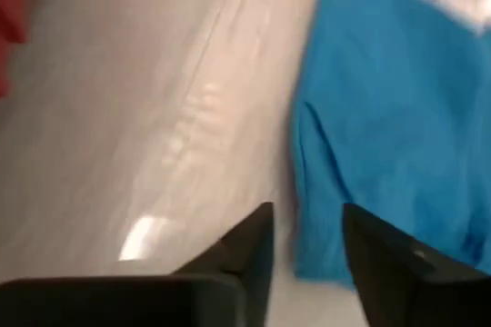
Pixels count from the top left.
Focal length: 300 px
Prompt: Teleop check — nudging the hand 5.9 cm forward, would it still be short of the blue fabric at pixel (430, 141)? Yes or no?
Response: Yes

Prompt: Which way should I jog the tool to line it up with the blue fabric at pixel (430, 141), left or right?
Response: Right

